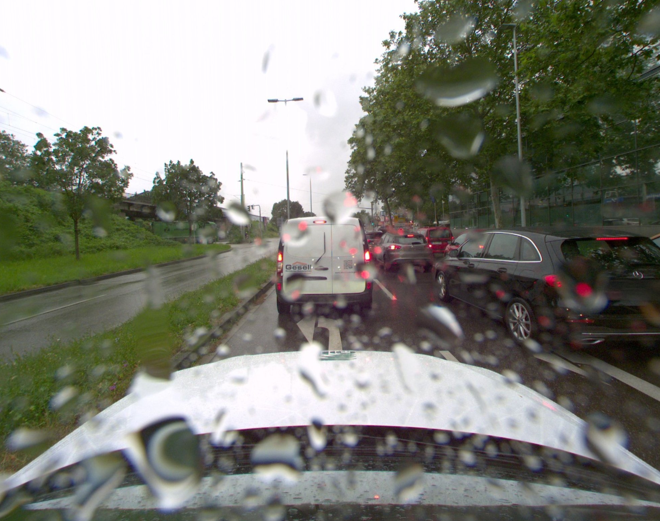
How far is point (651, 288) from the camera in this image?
3.67 metres

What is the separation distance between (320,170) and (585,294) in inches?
155

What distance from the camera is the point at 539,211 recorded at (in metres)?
43.2

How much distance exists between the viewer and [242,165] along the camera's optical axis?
5177 cm

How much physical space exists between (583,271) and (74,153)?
20448 mm

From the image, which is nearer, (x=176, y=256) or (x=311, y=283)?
(x=311, y=283)

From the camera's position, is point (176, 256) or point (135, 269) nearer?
point (135, 269)

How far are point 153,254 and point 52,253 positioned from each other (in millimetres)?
5514

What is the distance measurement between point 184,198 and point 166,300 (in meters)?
27.5

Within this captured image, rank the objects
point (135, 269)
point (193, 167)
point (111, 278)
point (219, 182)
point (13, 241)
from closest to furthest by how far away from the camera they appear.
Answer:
point (111, 278) < point (135, 269) < point (13, 241) < point (193, 167) < point (219, 182)

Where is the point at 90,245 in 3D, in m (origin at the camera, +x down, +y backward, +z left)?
(-1.08, -22.31, 16.70)

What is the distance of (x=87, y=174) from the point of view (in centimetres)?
1605

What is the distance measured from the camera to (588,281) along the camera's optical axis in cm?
361

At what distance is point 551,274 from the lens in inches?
151

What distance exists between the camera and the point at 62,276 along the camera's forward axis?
1260 cm

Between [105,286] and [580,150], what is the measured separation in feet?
73.5

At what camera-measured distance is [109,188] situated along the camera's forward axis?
1713 centimetres

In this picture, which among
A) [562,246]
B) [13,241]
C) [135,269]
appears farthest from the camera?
[13,241]

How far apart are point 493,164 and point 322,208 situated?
13.9 m

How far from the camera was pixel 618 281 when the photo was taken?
3639 millimetres

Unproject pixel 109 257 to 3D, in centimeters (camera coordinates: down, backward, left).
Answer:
(-27, -2085, 1429)

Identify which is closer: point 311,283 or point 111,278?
point 311,283

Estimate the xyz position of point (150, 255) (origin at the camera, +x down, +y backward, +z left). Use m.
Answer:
(-0.38, -21.66, 12.04)
